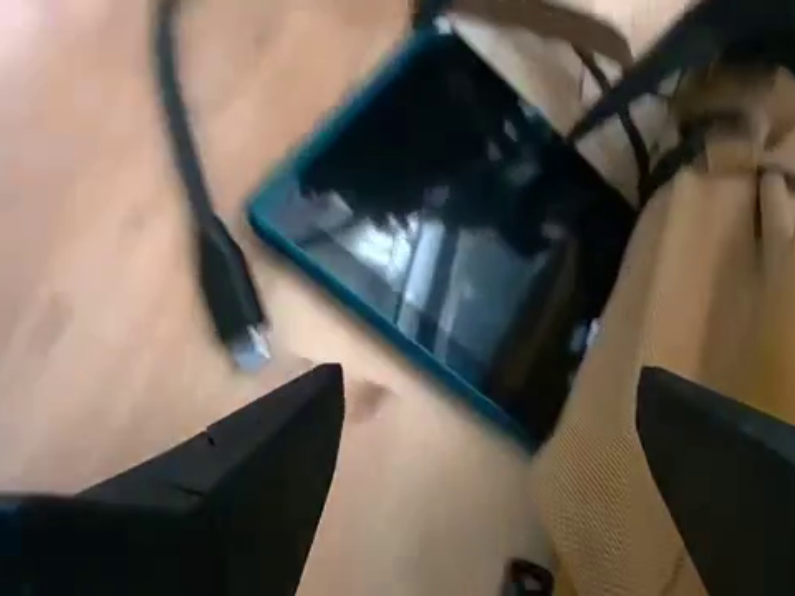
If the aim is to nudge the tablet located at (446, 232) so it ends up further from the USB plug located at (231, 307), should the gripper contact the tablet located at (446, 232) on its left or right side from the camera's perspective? left
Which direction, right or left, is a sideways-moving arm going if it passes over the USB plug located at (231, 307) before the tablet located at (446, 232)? right
